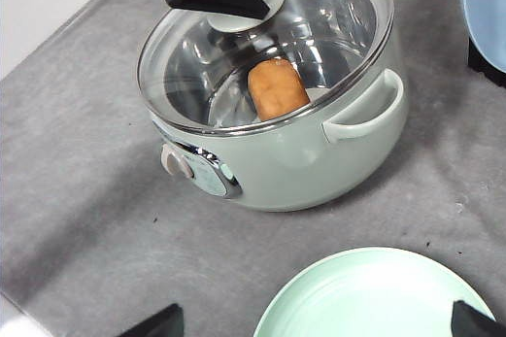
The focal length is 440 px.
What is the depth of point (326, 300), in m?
0.383
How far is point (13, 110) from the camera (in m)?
0.688
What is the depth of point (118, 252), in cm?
48.4
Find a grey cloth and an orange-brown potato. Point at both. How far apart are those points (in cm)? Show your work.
Grey cloth: at (484, 188), depth ≈ 41.3 cm
Orange-brown potato: at (274, 84), depth ≈ 41.4 cm
Gap in the image plane ≈ 22.0 cm
Depth gap = 41.4 − 41.3 = 0.1 cm
Distance = √(gap in the image plane² + depth gap²) = √(22.0² + 0.1²) = 22.0 cm
